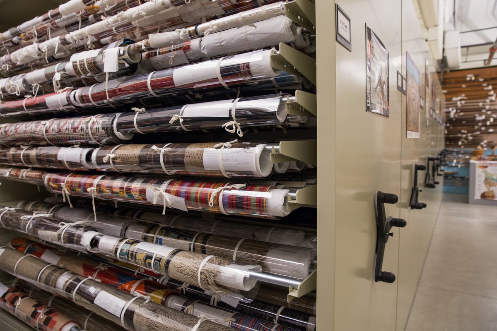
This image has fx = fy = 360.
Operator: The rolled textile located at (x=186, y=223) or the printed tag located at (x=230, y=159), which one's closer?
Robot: printed tag
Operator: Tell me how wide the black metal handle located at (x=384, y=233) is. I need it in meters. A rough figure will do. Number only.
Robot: 0.1
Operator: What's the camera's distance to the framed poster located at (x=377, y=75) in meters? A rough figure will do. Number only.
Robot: 1.3
